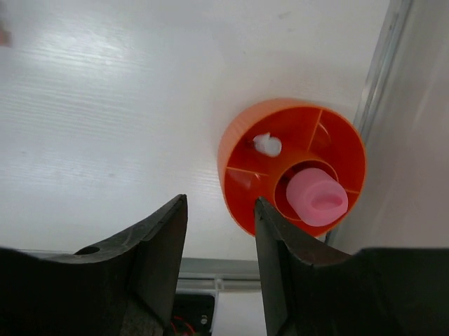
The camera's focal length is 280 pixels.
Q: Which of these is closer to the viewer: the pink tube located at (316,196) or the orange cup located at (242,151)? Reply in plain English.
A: The pink tube is closer.
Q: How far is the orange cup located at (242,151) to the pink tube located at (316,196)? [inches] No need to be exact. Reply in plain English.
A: They're about 4 inches apart.
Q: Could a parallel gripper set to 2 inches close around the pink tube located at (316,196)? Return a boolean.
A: true
